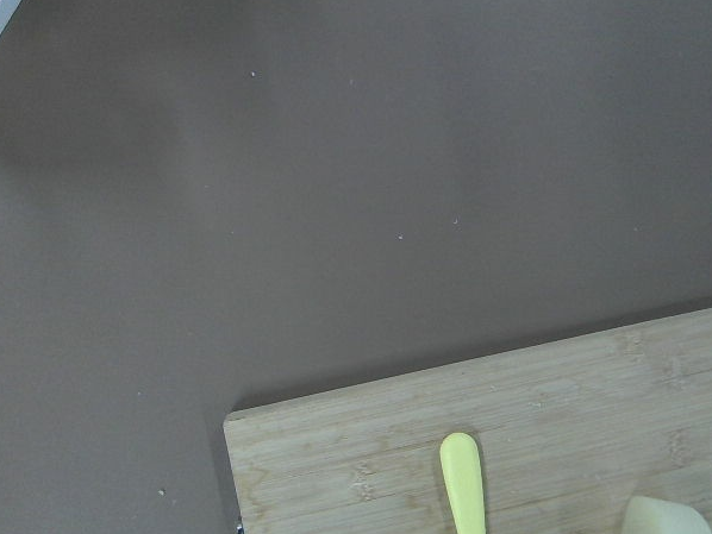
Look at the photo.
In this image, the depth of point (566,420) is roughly thirty-two centimetres.
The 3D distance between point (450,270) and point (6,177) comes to twenty-seven centimetres.
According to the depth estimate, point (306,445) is thirty-one centimetres from the camera.
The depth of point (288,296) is thirty-three centimetres.
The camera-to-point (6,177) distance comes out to thirty-two centimetres.
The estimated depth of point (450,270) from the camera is thirty-four centimetres.
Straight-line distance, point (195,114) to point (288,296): twelve centimetres.
